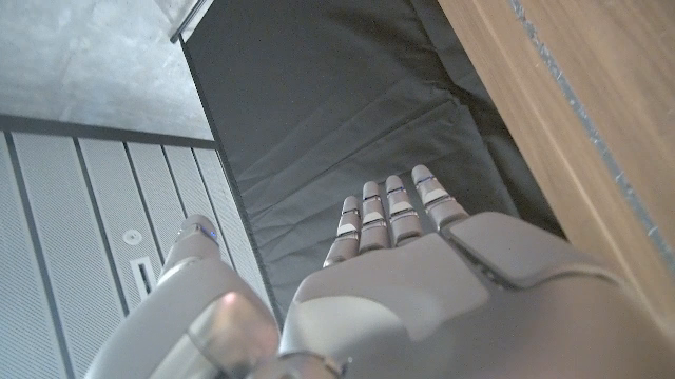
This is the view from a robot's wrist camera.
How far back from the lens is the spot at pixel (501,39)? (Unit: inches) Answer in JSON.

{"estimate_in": 13}

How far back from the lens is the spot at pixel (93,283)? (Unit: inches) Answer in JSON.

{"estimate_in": 38}

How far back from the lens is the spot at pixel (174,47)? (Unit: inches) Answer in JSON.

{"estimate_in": 40}

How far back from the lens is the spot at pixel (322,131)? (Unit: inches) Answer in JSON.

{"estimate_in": 27}

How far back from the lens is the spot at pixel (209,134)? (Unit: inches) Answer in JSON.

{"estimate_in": 65}

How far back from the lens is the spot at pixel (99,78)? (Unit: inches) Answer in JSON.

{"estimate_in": 40}

